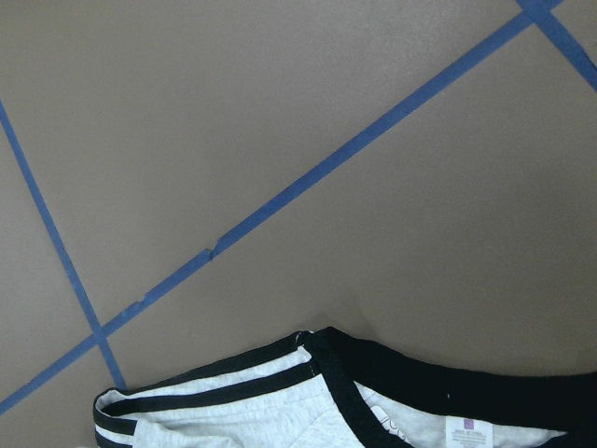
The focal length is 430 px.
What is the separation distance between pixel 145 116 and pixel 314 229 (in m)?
0.177

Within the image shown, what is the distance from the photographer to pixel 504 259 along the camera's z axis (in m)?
0.254

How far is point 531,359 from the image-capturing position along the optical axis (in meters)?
0.244

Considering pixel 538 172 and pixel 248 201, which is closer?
pixel 538 172

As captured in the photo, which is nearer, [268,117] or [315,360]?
[315,360]

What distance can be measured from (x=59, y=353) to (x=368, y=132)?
1.047 feet

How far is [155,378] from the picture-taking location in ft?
1.101

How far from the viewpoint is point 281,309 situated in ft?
0.988

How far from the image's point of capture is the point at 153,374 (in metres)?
0.336

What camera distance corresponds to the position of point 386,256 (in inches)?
10.92

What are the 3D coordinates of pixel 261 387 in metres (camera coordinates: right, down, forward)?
(-0.027, 0.115, 0.300)

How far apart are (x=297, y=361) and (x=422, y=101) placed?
191mm

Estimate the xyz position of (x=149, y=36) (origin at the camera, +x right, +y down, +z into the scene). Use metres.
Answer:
(-0.126, -0.156, 0.363)

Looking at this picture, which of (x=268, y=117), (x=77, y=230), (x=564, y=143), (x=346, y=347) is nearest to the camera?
(x=564, y=143)

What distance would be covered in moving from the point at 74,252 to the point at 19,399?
14.5cm

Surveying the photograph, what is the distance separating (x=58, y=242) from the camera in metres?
0.382

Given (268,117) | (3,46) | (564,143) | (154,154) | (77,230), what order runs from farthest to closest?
(3,46), (77,230), (154,154), (268,117), (564,143)

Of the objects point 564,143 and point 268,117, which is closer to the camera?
point 564,143

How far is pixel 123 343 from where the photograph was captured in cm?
34.9

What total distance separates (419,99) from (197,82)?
172mm

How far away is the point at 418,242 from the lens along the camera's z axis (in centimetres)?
27.1

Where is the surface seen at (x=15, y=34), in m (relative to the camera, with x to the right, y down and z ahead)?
(-0.282, -0.187, 0.426)

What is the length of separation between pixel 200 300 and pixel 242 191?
88 mm
